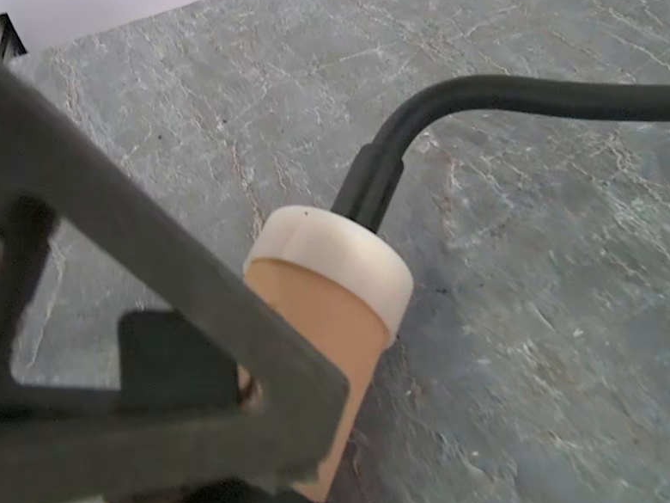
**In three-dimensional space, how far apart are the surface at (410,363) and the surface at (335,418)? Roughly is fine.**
10 cm

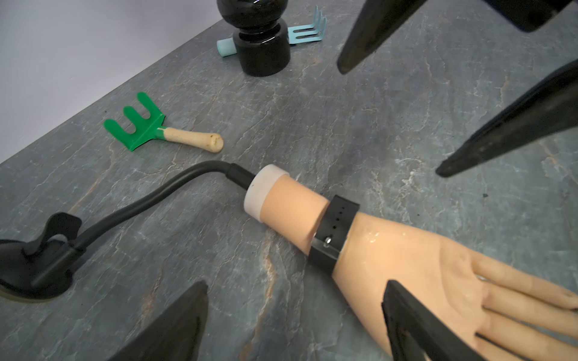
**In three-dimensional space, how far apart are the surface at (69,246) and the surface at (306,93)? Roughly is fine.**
32 cm

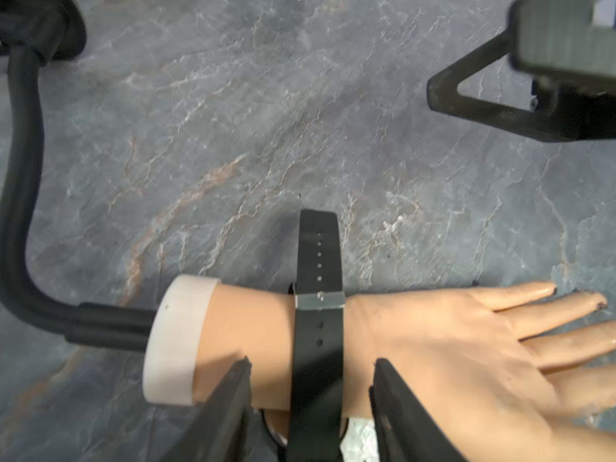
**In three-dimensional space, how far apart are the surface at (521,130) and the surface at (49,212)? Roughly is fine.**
26 cm

